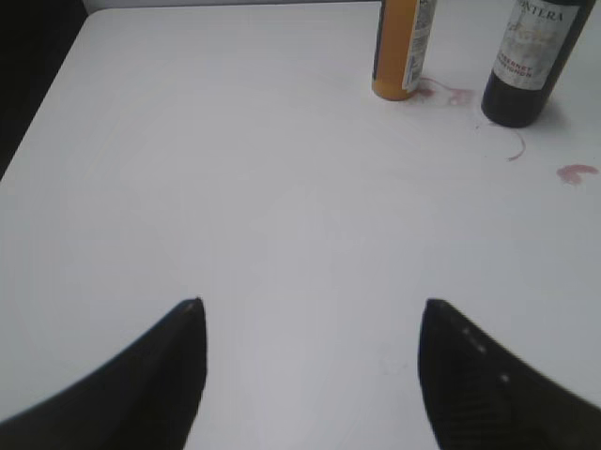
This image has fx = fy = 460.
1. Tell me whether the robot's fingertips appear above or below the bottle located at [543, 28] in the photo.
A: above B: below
B
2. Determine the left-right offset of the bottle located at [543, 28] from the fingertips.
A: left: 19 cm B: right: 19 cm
B
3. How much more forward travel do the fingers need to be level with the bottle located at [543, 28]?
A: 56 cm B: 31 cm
B
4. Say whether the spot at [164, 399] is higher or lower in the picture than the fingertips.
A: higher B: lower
B
